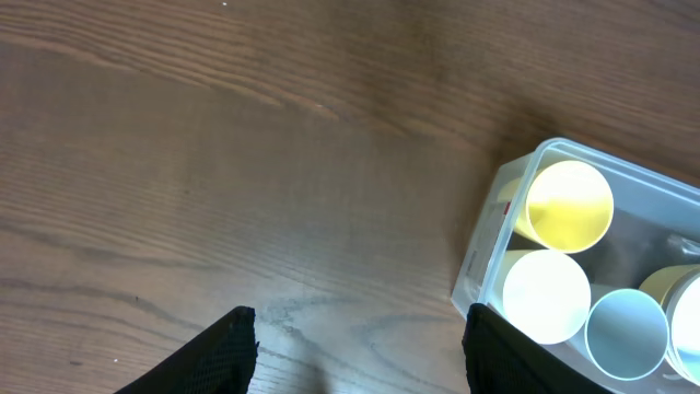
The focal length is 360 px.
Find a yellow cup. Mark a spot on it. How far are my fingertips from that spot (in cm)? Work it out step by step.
Where the fingertips would meet: pixel (349, 323), depth ≈ 9.5 cm
Yellow cup: pixel (564, 218), depth ≈ 32.4 cm
Forward = object depth - fingertip depth = 32.4 - 9.5 = 22.9 cm
Right of the fingertips ≈ 19.6 cm
Down from the fingertips ≈ -1.5 cm
Total distance = √(forward² + right² + down²) = √(22.9² + 19.6² + (-1.5)²) = 30.2 cm
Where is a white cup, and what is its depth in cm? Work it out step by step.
Pixel: (540, 300)
Edge pixels: (495, 279), (588, 310)
Apparent size = √((588 - 495)² + (310 - 279)²) = 98 px
Actual size ≈ 8.0 cm
Distance = focal length · actual size / apparent size = 360 · 8.0 / 98 = 29.4 cm
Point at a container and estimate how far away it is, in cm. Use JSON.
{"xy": [657, 201], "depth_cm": 33.3}
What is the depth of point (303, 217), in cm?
37.8
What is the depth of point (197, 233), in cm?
37.3
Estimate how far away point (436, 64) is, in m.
0.386
